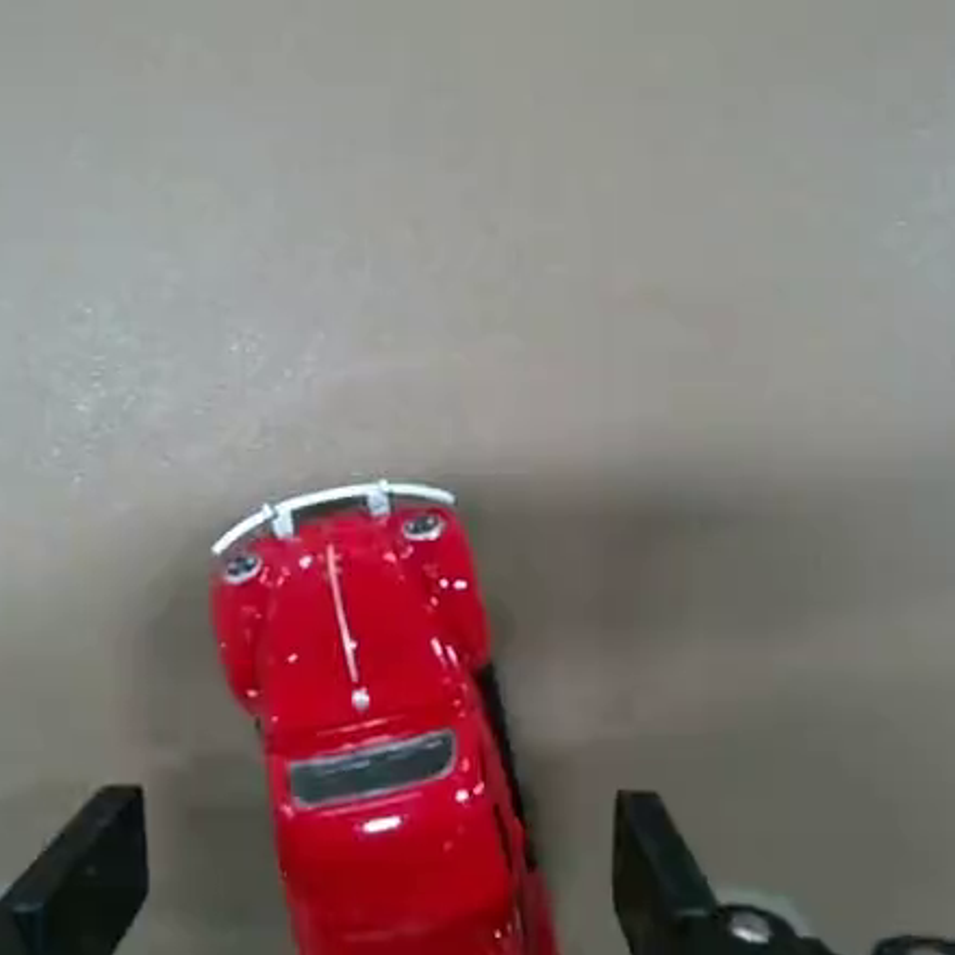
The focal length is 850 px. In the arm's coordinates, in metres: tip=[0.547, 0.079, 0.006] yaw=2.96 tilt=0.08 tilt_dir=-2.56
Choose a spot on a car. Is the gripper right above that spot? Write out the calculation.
Car: at (376, 786)
Going straight down, the gripper lands at: (384, 805)
Gap right in the image ≈ -0.001 m
Gap up in the image ≈ 0.015 m
Image right, in the arm's axes = (cos(yaw), sin(yaw)) = (cos(2.96), sin(2.96)) = (-0.984, 0.181)
Image up, in the arm's axes = (-sin(yaw), cos(yaw)) = (-0.181, -0.984)
Move = gap right × image right + gap up × image up = -0.001 × (-0.984, 0.181) + 0.015 × (-0.181, -0.984) = (-0.002, -0.015) m
Goal = tip + move = (0.547, 0.079) + (-0.002, -0.015) = (0.545, 0.064) m
Distance to move = √((-0.002)² + (-0.015)²) = 0.015 m
Lined up (within 0.02 m)? 0.015 < 0.02, so yes
